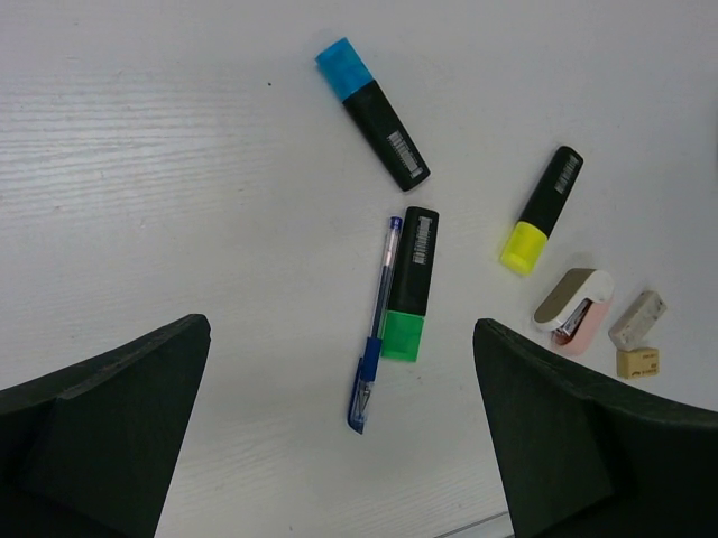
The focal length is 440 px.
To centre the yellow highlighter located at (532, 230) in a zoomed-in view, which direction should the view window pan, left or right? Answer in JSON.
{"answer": "right"}
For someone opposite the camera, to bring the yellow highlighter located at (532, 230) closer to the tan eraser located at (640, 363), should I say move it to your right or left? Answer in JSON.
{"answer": "left"}
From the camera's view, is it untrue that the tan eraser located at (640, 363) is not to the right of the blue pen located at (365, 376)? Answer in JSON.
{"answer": "yes"}
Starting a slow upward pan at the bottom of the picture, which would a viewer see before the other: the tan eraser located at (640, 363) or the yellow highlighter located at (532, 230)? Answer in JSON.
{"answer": "the tan eraser"}
